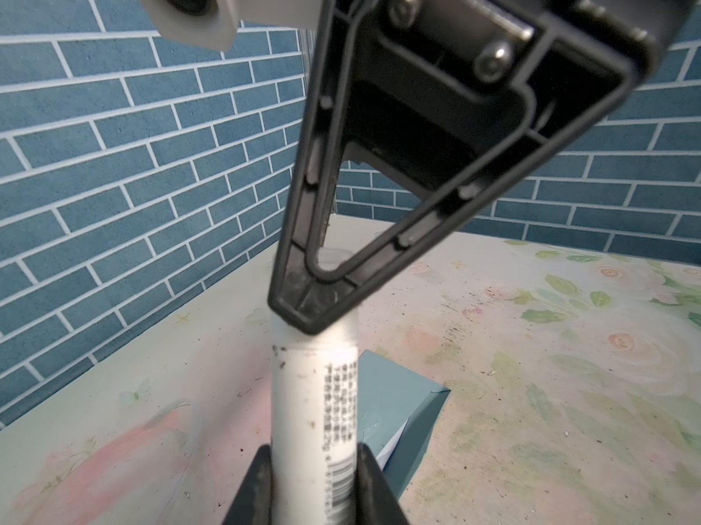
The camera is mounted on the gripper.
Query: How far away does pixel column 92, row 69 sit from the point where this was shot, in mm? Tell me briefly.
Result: Pixel column 92, row 69 appears at a camera distance of 370 millimetres.
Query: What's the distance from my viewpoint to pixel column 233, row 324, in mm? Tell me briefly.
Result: From the viewpoint of this photo, pixel column 233, row 324 is 453 millimetres away.
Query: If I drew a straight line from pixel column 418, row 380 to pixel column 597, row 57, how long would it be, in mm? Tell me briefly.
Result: Pixel column 597, row 57 lies at a distance from pixel column 418, row 380 of about 334 millimetres.
